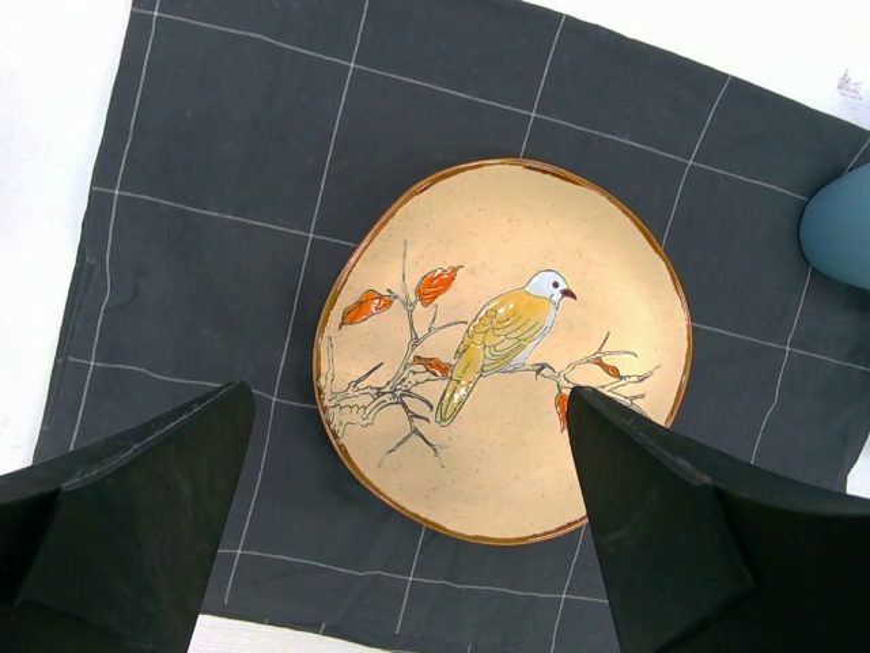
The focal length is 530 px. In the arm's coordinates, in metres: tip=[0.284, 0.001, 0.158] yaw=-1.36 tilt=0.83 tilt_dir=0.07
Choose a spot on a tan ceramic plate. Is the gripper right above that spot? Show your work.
Tan ceramic plate: at (457, 339)
Going straight down, the gripper lands at: (380, 349)
Offset right in the picture ≈ 0.041 m
Offset up in the picture ≈ 0.006 m
Picture right, in the arm's axes = (cos(yaw), sin(yaw)) = (cos(-1.36), sin(-1.36)) = (0.209, -0.978)
Picture up, in the arm's axes = (-sin(yaw), cos(yaw)) = (0.978, 0.209)
Move = offset right · picture right + offset up · picture up = 0.041 · (0.209, -0.978) + 0.006 · (0.978, 0.209) = (0.014, -0.039) m
Goal = tip + move = (0.284, 0.001) + (0.014, -0.039) = (0.298, -0.038) m
Length of the move = √(0.014² + (-0.039)²) = 0.041 m
Lined up (within 0.02 m)? 0.041 ≥ 0.02, so no
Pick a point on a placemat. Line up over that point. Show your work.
Placemat: at (269, 123)
Going straight down, the gripper lands at: (380, 349)
Offset right in the picture ≈ -0.056 m
Offset up in the picture ≈ 0.115 m
Picture right, in the arm's axes = (cos(yaw), sin(yaw)) = (cos(-1.36), sin(-1.36)) = (0.209, -0.978)
Picture up, in the arm's axes = (-sin(yaw), cos(yaw)) = (0.978, 0.209)
Move = offset right · picture right + offset up · picture up = -0.056 · (0.209, -0.978) + 0.115 · (0.978, 0.209) = (0.101, 0.079) m
Goal = tip + move = (0.284, 0.001) + (0.101, 0.079) = (0.385, 0.080) m
Length of the move = √(0.101² + 0.079²) = 0.128 m
Lined up to begin with (within 0.02 m)? 0.128 ≥ 0.02, so no
